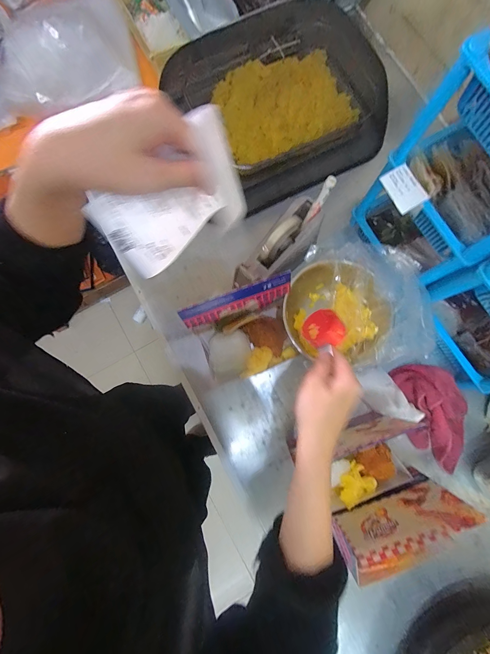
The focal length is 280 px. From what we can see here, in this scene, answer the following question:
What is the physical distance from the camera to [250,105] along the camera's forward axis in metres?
0.587

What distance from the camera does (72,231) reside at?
25.4 cm

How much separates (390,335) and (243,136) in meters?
0.501

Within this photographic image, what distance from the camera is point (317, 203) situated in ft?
1.520

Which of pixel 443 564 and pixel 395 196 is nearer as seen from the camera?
pixel 395 196

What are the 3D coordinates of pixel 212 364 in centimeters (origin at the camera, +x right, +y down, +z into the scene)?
(-5.9, 6.8, 49.2)

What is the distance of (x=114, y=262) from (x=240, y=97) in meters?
0.847

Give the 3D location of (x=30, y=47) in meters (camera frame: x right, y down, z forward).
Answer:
(-0.493, -0.641, 0.633)

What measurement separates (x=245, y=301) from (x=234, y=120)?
1.448 feet

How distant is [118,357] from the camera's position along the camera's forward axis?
1.268 metres

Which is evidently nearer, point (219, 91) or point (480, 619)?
point (480, 619)

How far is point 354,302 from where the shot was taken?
47.0 cm

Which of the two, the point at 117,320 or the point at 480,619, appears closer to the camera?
the point at 480,619

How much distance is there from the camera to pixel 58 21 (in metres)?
0.620

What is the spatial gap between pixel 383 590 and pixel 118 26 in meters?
1.319

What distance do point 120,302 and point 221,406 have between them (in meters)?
1.024

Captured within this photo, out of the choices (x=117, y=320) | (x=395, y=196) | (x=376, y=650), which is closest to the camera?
(x=395, y=196)

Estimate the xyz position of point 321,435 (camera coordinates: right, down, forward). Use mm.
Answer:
(80, 113, 287)

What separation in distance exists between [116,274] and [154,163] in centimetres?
117.1

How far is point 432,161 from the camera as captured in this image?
39.6 cm

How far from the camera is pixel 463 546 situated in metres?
0.472

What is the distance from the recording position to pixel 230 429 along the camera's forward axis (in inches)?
20.43

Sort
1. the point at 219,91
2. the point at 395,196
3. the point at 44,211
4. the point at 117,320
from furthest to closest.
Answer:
1. the point at 117,320
2. the point at 219,91
3. the point at 395,196
4. the point at 44,211
